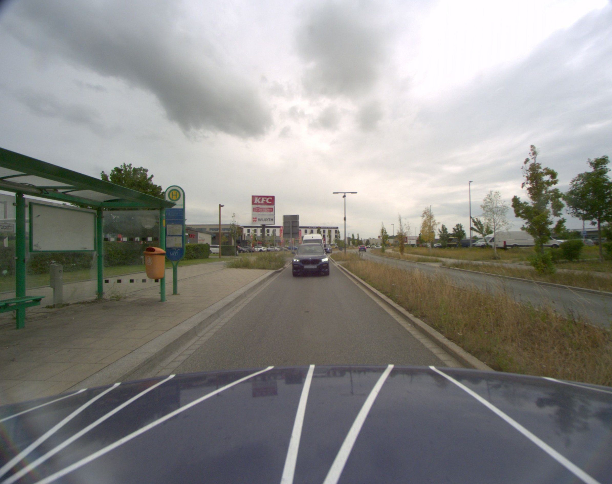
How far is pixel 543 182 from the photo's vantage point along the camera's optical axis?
34.0 feet

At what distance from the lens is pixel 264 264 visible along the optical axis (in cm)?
1397

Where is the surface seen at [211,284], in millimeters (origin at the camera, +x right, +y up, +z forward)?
(-3531, -1628, 8828)

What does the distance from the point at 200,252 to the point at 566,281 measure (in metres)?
24.9

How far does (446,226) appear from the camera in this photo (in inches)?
1774

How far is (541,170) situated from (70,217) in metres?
16.5

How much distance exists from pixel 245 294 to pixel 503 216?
26.9m

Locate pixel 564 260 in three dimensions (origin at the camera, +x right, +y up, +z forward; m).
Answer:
(18.09, -1.29, 15.70)

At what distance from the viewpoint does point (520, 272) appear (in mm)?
11963

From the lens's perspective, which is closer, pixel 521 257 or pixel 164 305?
pixel 164 305

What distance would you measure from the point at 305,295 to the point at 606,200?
64.4 ft

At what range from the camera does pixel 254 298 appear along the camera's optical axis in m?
7.58

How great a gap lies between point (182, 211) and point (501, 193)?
27.6 meters

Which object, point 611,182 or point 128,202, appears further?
point 611,182

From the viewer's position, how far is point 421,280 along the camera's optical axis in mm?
8164

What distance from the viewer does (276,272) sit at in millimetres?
13923

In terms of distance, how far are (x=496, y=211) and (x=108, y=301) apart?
95.9 feet

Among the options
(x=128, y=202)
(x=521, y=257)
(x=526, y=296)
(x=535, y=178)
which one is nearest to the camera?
(x=128, y=202)

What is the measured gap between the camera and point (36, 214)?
449 cm

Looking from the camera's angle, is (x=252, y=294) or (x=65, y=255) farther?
(x=252, y=294)

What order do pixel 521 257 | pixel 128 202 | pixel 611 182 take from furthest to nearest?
pixel 521 257, pixel 611 182, pixel 128 202

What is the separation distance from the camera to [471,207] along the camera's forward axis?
115ft

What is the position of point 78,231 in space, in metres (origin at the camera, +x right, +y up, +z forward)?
(-4.98, 0.22, 5.28)
